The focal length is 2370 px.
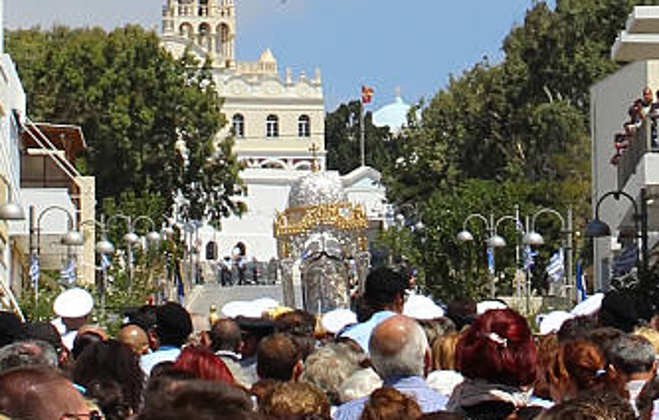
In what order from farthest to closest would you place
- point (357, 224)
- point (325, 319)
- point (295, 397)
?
point (357, 224) → point (325, 319) → point (295, 397)

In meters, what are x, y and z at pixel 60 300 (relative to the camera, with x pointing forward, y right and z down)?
(17.36, -1.98, 0.66)

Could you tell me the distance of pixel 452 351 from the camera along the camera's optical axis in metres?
13.0

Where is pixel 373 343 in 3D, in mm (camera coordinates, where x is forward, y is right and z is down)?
(11471, 211, 647)

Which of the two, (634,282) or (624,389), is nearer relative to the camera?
(624,389)

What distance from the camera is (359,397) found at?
1114 cm

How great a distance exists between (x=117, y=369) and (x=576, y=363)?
211 cm

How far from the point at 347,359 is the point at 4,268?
148 feet

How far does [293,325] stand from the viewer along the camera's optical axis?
17.5 m

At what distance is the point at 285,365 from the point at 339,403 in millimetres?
761

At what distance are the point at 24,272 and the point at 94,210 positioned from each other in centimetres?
1484

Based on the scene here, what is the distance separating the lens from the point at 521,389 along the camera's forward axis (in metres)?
11.3

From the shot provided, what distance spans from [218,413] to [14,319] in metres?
8.00

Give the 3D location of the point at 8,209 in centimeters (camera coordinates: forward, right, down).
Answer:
(3818, -519, -2)

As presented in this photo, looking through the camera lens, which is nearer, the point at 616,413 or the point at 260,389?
the point at 616,413

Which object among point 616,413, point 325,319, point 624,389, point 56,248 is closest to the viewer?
point 616,413

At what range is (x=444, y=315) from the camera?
18.0 metres

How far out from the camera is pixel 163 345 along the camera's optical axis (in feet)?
48.3

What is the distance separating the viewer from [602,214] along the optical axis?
74.9 m

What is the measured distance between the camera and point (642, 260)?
120 ft

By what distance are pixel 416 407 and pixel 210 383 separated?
6.90 ft

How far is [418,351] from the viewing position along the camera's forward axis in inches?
452
